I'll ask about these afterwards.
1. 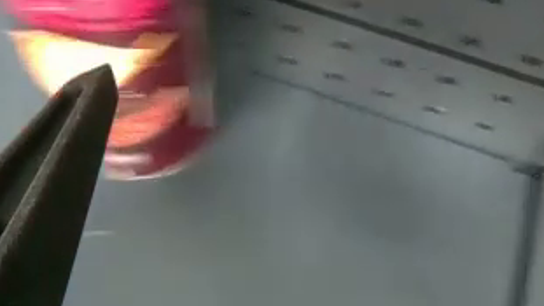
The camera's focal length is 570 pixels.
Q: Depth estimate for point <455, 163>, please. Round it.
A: around 12 inches
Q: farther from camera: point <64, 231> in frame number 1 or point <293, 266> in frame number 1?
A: point <293, 266> in frame number 1
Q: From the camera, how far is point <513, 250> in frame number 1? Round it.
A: around 11 inches
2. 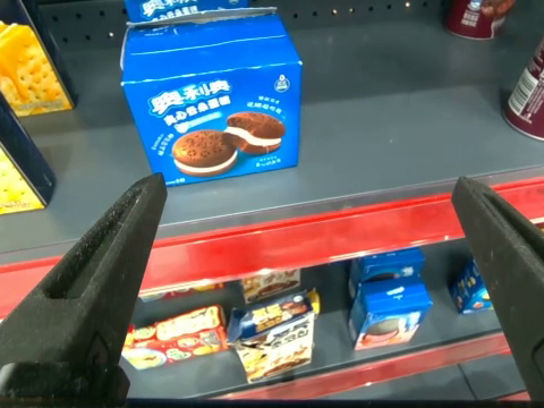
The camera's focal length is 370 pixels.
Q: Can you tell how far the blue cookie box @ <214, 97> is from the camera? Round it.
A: around 9 inches
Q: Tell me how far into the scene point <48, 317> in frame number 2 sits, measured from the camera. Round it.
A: around 3 inches
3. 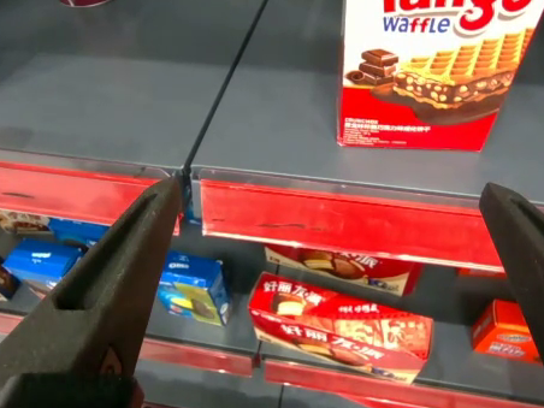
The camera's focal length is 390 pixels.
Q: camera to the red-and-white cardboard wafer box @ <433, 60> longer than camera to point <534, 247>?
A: yes
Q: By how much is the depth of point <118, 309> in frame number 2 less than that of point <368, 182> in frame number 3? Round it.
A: 6 inches
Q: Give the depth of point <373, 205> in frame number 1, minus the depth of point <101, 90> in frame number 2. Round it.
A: -4 inches
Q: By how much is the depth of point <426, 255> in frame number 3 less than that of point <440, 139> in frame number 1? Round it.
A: 2 inches
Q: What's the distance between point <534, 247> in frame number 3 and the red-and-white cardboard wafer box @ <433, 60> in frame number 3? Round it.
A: around 6 inches
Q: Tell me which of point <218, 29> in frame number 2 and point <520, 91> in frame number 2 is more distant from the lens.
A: point <520, 91> in frame number 2
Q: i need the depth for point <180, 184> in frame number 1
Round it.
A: around 12 inches
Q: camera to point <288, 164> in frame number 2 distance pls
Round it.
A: around 11 inches
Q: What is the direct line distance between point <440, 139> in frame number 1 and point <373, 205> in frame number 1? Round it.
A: around 2 inches
